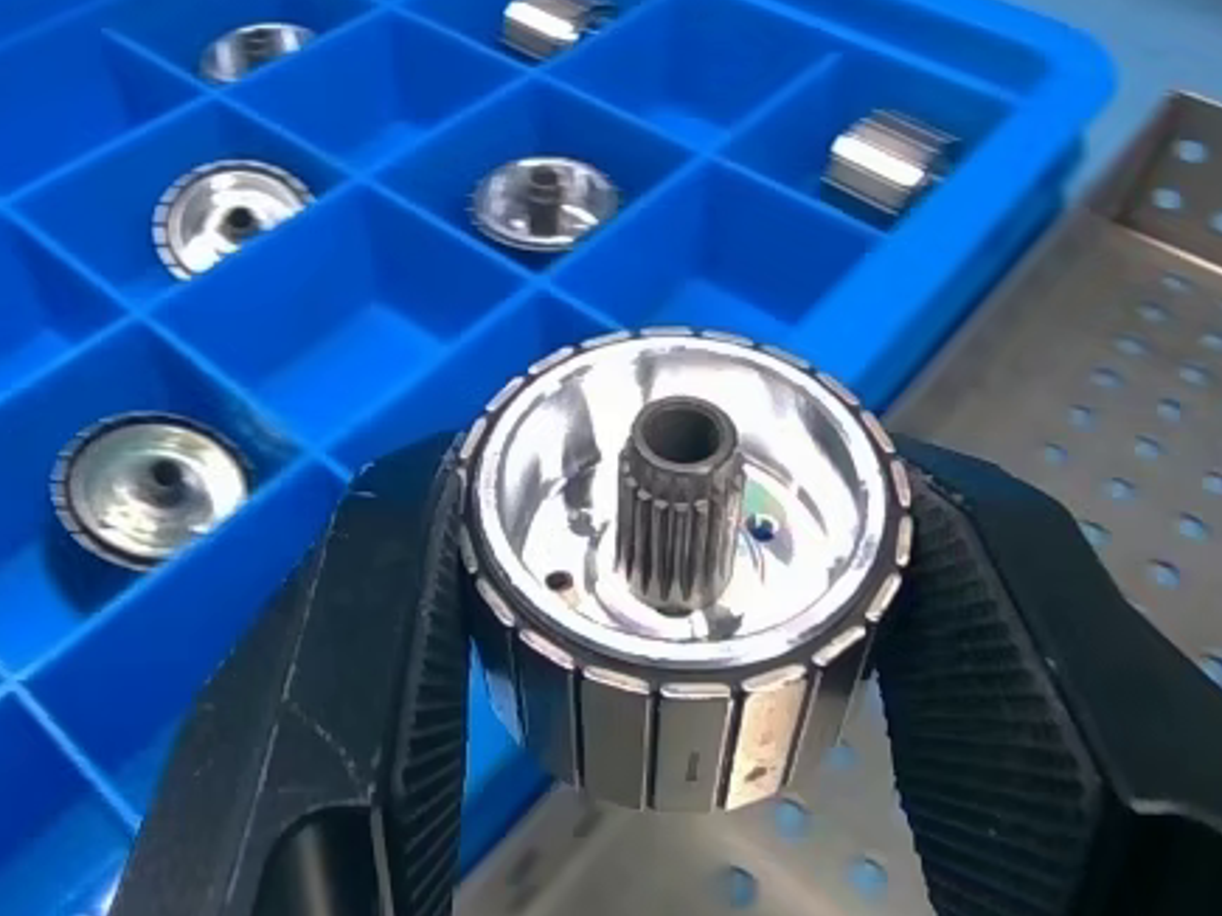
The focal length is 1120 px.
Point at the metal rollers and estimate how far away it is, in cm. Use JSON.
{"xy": [681, 515], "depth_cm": 8.1}
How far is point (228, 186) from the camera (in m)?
0.268
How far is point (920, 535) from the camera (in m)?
0.082
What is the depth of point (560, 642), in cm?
7.8
